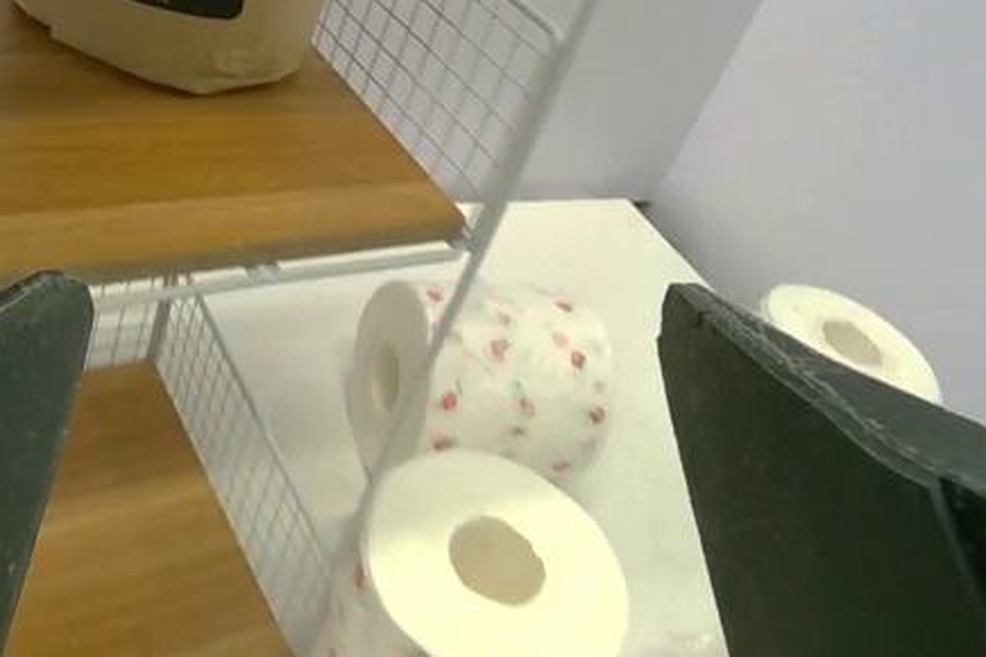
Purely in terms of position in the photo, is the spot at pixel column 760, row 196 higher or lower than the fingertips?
higher
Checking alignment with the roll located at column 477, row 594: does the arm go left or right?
right
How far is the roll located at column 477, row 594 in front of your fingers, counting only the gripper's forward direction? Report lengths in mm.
about 35 mm
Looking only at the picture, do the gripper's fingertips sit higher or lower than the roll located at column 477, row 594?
higher
